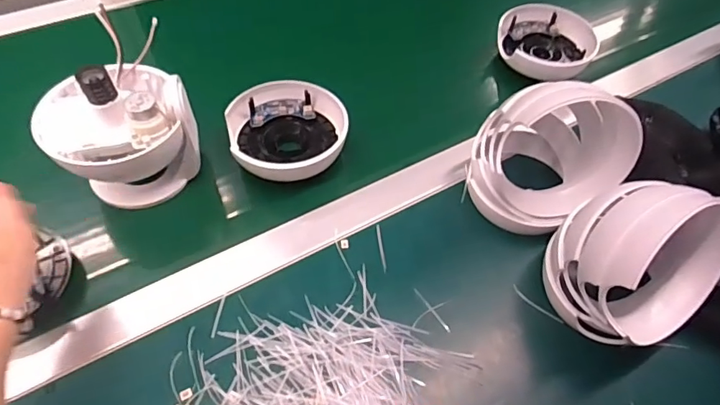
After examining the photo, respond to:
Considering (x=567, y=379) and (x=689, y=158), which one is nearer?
(x=567, y=379)

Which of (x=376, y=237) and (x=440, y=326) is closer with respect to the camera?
(x=440, y=326)

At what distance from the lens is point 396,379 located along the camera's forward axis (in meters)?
0.356

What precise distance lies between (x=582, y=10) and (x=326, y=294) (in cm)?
126.8

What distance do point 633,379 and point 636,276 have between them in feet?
0.400

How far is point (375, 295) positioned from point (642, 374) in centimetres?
22.4

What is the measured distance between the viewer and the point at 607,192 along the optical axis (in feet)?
1.260

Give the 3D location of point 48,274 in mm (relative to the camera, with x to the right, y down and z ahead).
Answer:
(-247, 58, 393)

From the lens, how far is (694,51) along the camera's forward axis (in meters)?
0.674

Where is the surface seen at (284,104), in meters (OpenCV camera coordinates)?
(-0.076, -0.099, 0.509)

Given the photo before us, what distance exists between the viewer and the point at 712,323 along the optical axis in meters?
0.383

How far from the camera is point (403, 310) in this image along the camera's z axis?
0.395 m

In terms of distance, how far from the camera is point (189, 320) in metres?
0.387

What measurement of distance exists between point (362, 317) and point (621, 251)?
0.200 meters

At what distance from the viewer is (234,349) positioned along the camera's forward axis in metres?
0.371

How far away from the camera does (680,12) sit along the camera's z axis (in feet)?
4.154

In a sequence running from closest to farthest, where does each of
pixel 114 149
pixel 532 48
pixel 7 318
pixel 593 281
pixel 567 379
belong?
pixel 7 318, pixel 593 281, pixel 567 379, pixel 114 149, pixel 532 48

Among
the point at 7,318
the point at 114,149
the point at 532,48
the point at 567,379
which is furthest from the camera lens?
the point at 532,48

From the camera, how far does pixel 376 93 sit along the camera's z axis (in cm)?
96.1

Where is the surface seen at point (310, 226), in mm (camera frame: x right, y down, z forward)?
(-45, 23, 448)

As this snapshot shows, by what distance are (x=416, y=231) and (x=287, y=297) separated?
0.134 m

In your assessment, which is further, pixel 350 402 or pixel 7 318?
pixel 350 402

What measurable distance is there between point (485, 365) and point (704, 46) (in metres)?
0.587
